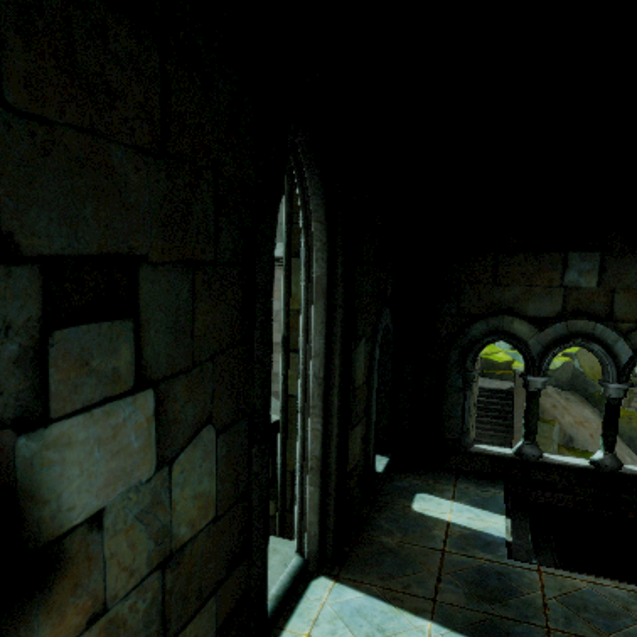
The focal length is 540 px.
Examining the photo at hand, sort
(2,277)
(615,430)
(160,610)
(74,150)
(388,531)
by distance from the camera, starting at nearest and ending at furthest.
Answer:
(2,277) → (74,150) → (160,610) → (388,531) → (615,430)

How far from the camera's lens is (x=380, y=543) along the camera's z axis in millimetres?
6021

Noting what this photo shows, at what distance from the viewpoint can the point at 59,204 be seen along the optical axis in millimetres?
1702

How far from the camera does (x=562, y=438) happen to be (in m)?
26.3

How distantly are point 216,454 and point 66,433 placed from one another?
119 cm

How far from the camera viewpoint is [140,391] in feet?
7.14

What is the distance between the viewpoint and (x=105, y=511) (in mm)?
1991

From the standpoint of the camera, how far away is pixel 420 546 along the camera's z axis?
6009 mm

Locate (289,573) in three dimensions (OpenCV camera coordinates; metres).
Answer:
(-0.30, 2.49, 5.12)

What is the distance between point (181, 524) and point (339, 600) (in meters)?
3.02

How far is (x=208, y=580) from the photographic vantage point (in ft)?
9.36

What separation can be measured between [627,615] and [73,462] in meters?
5.33

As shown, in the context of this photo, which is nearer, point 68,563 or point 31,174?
point 31,174

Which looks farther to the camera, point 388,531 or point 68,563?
point 388,531

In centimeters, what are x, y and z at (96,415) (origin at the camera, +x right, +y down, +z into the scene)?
(-83, 37, 192)

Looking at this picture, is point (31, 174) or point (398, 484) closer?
point (31, 174)

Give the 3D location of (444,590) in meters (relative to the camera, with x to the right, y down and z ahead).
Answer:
(1.18, 2.64, 5.22)

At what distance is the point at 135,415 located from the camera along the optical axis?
215cm

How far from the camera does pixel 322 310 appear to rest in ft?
16.7

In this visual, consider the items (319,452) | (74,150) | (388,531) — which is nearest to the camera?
(74,150)

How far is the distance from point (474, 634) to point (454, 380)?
3986 millimetres

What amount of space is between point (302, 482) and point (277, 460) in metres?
1.07

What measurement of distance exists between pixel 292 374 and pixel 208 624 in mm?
3119
